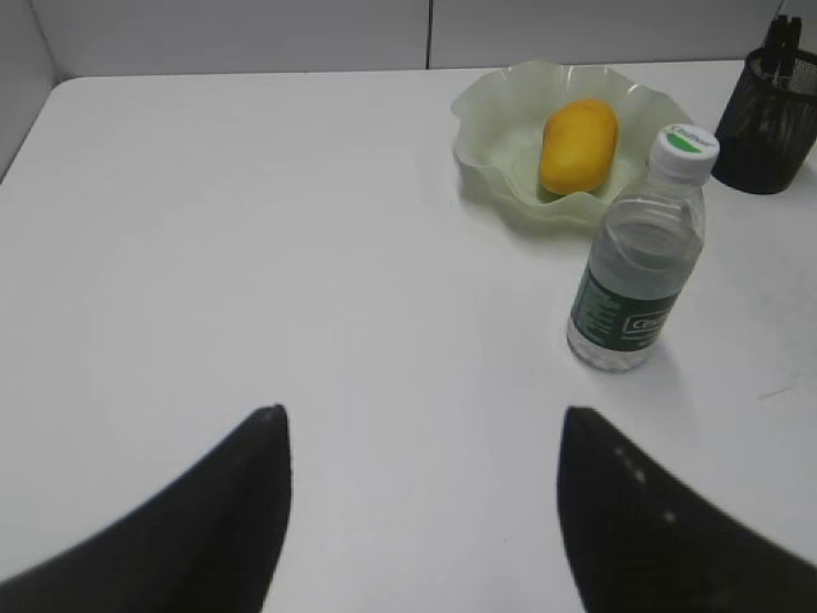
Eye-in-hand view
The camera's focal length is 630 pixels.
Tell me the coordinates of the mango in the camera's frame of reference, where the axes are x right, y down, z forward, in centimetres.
(14.4, -12.1, 53.0)
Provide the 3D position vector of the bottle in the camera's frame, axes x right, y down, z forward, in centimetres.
(13.3, -2.2, 34.9)
